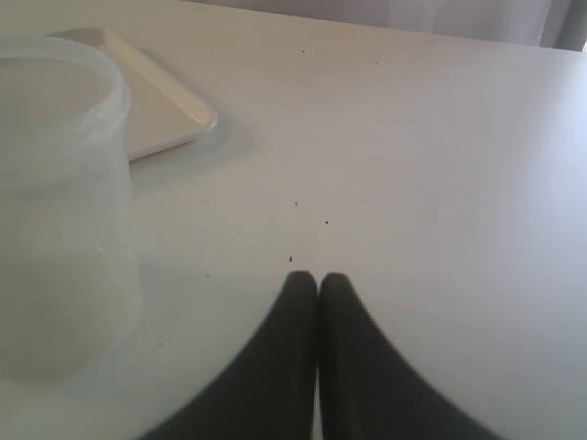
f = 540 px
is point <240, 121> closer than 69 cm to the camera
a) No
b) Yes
b
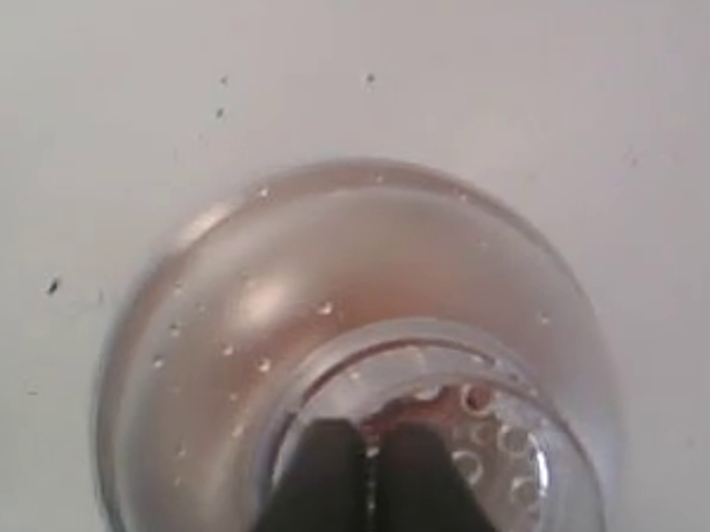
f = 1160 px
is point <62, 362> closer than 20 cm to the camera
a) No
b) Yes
a
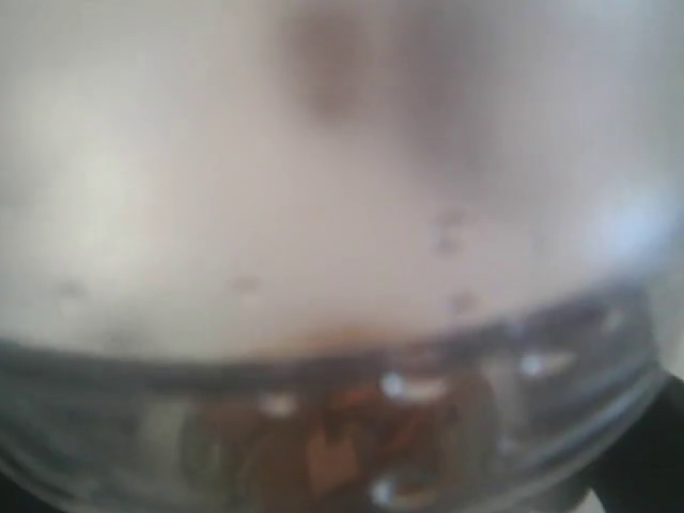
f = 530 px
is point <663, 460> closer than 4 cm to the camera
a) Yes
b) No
b
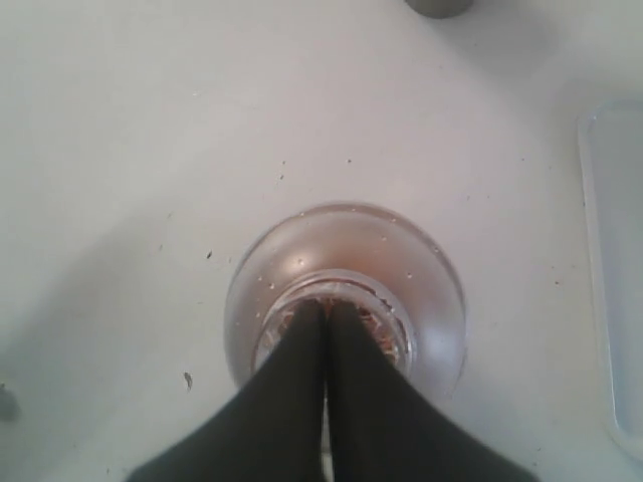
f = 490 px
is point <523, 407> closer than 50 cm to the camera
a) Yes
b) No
a
